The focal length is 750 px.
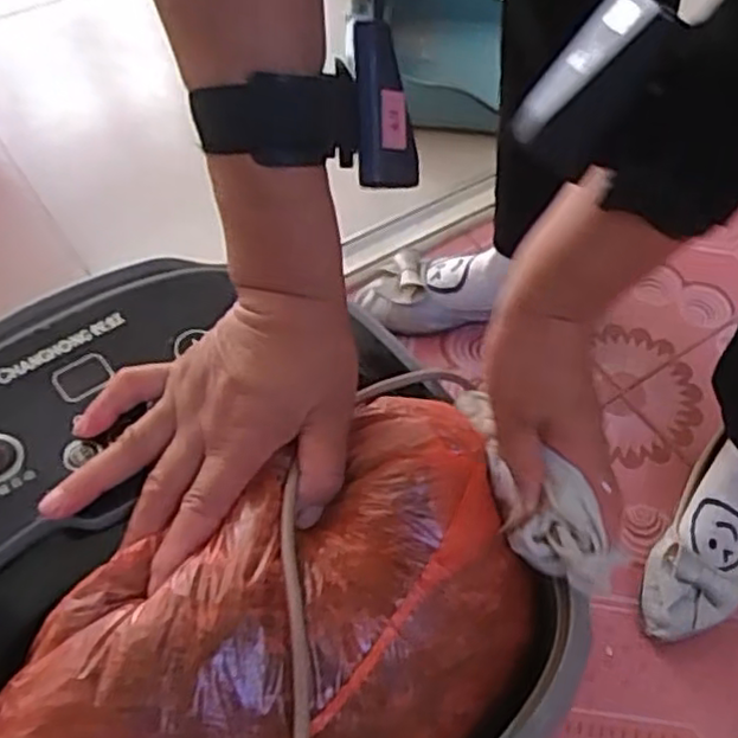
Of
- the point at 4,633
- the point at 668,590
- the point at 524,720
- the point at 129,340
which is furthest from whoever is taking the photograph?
the point at 668,590

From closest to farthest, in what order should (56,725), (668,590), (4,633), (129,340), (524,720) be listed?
(56,725)
(524,720)
(4,633)
(129,340)
(668,590)

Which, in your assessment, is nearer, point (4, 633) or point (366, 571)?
point (366, 571)

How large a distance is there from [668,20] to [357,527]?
0.241 meters

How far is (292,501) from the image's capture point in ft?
1.164

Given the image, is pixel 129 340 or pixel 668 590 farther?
pixel 668 590

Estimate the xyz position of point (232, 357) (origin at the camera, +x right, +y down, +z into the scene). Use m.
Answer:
(-0.062, -0.003, 0.373)

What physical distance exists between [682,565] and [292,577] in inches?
15.06

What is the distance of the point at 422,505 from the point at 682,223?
168mm

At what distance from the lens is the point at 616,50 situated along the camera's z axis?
0.295 meters

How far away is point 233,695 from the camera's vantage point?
304 mm

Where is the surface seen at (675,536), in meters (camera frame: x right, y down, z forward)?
(0.258, 0.141, 0.590)

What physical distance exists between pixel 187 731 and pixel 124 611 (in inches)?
2.39

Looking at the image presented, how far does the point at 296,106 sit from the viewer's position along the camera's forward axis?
35.2 cm

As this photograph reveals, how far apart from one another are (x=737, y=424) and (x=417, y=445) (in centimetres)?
35.2

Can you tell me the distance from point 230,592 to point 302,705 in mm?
56

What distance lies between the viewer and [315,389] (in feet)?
1.203

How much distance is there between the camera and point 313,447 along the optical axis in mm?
365

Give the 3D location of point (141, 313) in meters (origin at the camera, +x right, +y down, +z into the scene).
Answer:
(-0.120, -0.026, 0.441)

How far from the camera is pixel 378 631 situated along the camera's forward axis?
0.327m

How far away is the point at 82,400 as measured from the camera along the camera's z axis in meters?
0.412

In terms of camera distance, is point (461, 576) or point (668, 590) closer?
point (461, 576)

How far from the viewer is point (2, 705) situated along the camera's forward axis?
1.066ft
